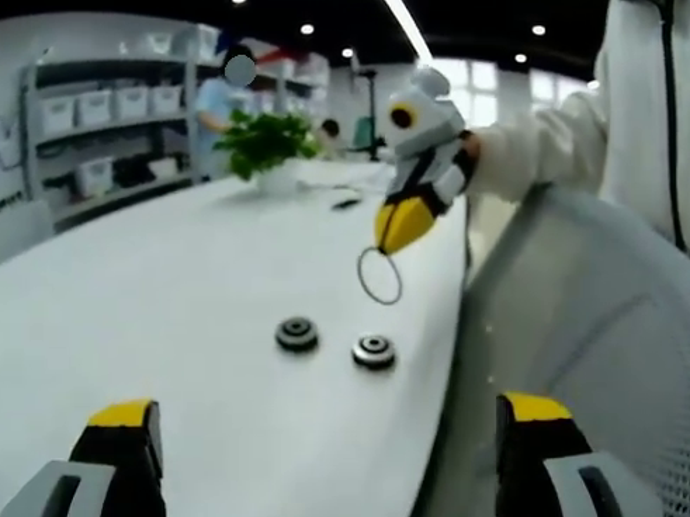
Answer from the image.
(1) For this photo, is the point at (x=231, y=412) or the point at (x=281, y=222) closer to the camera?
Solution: point at (x=231, y=412)
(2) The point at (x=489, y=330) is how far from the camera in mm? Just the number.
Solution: 300
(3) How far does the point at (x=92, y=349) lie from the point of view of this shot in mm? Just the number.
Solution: 253
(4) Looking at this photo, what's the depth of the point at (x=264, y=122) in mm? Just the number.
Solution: 847
